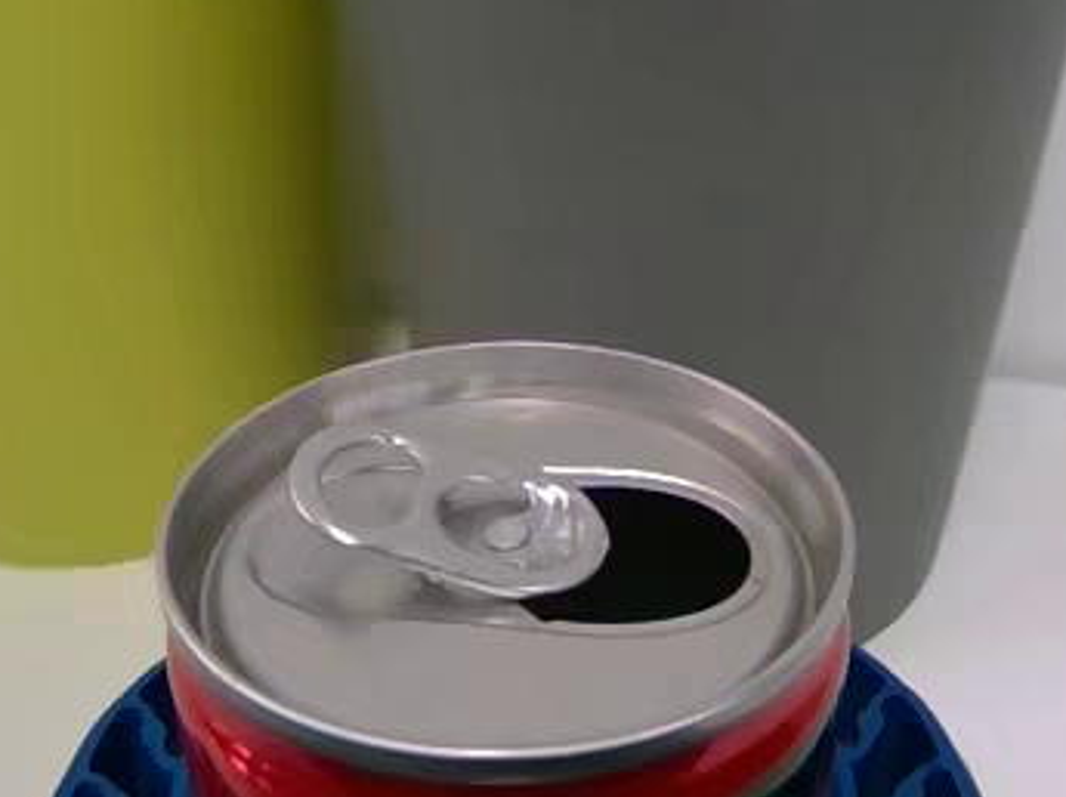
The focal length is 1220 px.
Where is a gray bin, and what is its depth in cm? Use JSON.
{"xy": [795, 75], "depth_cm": 23.8}
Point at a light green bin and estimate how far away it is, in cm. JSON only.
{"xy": [54, 128], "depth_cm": 31.3}
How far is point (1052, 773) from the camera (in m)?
0.30
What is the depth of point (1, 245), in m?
0.33
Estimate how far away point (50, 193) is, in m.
0.32
